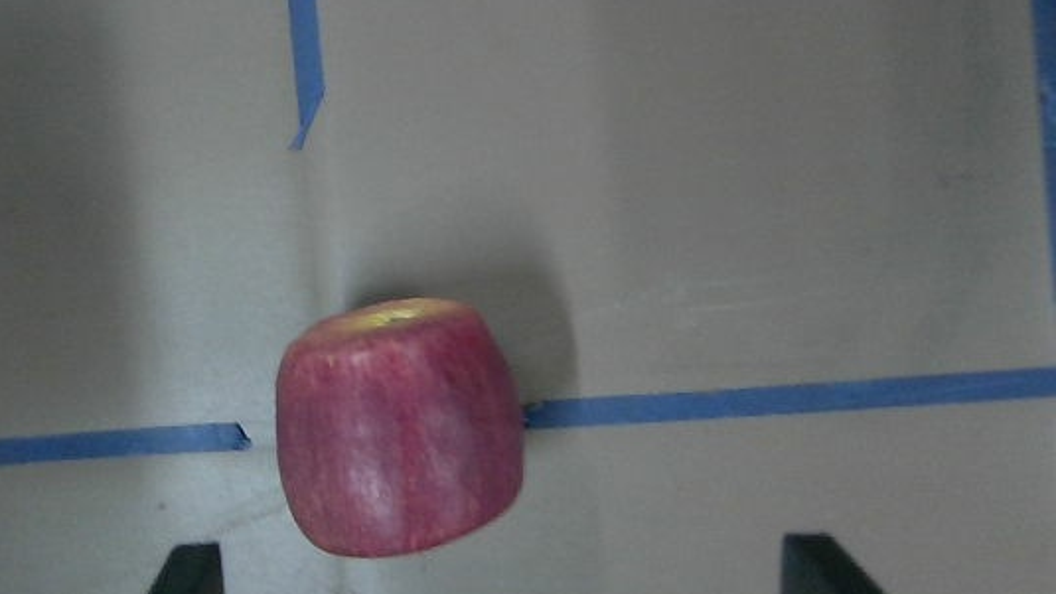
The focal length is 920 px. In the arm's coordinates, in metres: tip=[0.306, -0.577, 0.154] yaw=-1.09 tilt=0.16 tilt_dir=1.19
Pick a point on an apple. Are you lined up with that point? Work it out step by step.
Apple: pixel (401, 429)
Spot straight below the gripper: (510, 426)
Error right in the image ≈ -0.030 m
Error up in the image ≈ 0.003 m
Image right, in the arm's axes = (cos(yaw), sin(yaw)) = (cos(-1.09), sin(-1.09)) = (0.462, -0.887)
Image up, in the arm's axes = (-sin(yaw), cos(yaw)) = (0.887, 0.462)
Move = error right · image right + error up · image up = -0.030 · (0.462, -0.887) + 0.003 · (0.887, 0.462) = (-0.011, 0.028) m
New position = tip + move = (0.306, -0.577) + (-0.011, 0.028) = (0.295, -0.549) m
Distance to move = √((-0.011)² + 0.028²) = 0.030 m
Lined up (within 0.02 m)? 0.030 ≥ 0.02, so no
